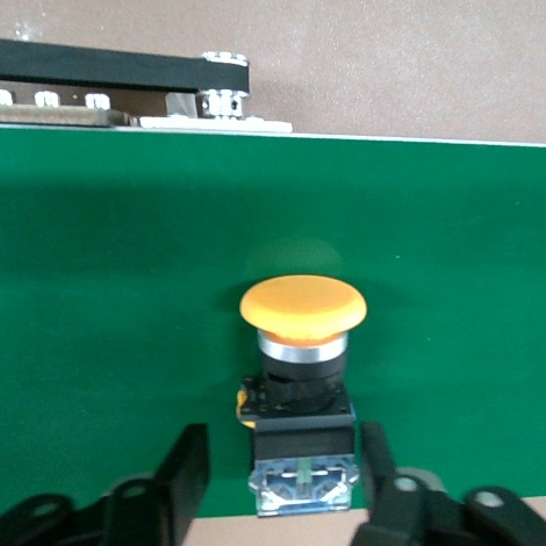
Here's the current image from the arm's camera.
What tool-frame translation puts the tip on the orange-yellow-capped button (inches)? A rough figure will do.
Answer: The move is 0 inches right, 2 inches up and 1 inch back.
